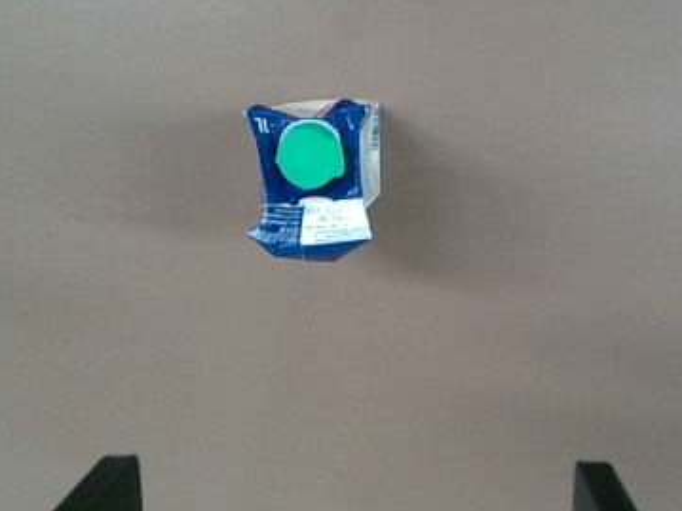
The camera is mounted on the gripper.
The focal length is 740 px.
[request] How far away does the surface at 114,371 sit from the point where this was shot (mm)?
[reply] ~606 mm
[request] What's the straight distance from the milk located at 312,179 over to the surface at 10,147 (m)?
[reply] ~0.319 m
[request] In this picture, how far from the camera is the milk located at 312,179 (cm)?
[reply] ~36.4 cm
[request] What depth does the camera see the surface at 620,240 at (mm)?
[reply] ~553 mm
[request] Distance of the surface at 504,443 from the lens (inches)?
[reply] ~23.4 in
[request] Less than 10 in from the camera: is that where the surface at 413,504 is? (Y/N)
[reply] N
